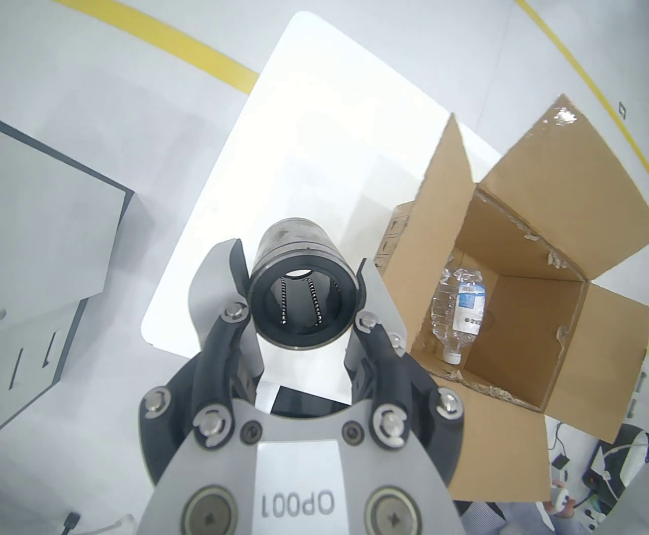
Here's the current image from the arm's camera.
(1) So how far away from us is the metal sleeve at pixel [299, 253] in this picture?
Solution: The metal sleeve at pixel [299, 253] sits about 9.6 cm away.
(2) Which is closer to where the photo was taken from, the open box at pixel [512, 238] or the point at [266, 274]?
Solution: The nearer one is the point at [266, 274].
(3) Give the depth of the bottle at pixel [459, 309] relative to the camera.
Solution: It's 43.0 cm away.
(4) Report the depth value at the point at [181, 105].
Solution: Its depth is about 86.2 cm.
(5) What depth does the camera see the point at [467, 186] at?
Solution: Around 26.6 cm.
